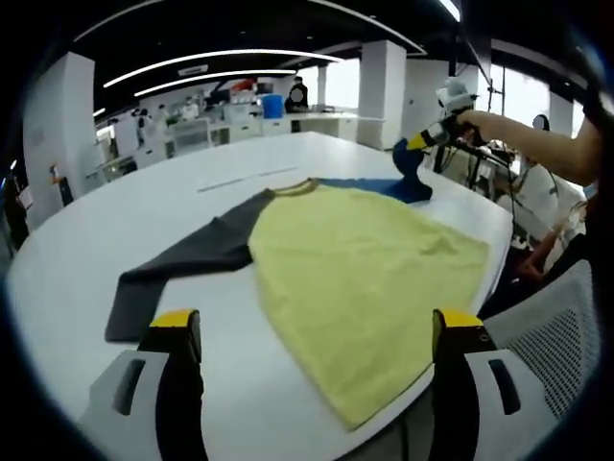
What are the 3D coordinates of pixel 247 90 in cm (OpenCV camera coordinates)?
(-210.3, -421.8, 510.0)

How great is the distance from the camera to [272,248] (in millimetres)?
283

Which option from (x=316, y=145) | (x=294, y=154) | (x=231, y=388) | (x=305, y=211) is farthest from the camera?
(x=316, y=145)

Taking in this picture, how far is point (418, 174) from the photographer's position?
1.992ft

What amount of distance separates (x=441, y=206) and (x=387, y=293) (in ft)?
1.058

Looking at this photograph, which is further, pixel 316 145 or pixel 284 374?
pixel 316 145

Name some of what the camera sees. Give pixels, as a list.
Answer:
- white table [68,250]

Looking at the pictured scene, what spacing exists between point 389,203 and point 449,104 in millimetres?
250

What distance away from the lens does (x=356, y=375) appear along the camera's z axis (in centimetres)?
14.7

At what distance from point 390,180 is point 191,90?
7.247 m

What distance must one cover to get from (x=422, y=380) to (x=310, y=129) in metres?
3.708

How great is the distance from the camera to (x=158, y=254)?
10.30 inches

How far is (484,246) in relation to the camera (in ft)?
0.955

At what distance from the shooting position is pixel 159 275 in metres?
0.224

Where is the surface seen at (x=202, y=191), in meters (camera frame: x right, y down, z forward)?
(-0.288, -0.088, 0.460)

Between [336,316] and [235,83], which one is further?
[235,83]

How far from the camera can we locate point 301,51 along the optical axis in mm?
4242

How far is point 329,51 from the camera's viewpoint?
429.0 cm
